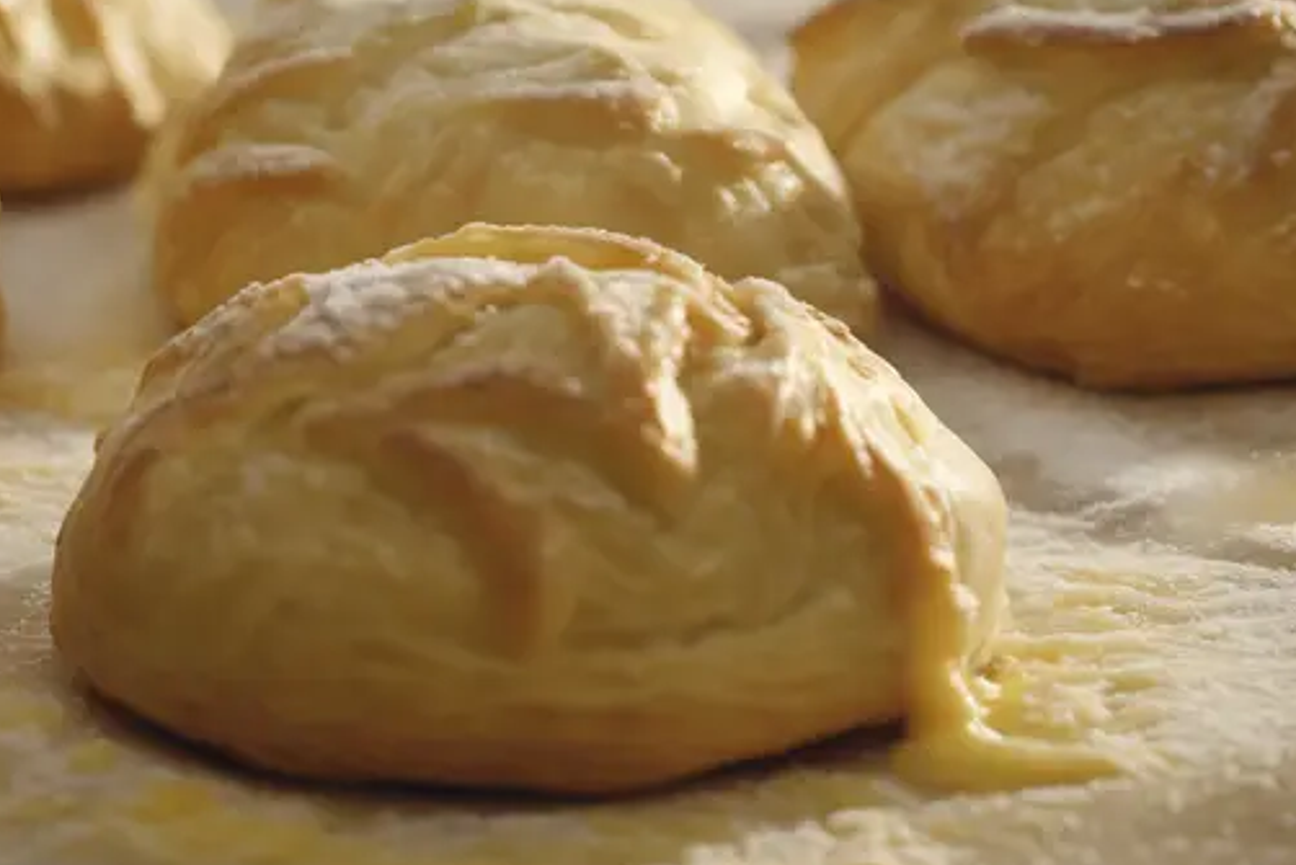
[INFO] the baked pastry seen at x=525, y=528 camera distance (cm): 38.3
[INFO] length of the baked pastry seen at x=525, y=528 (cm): 9.8
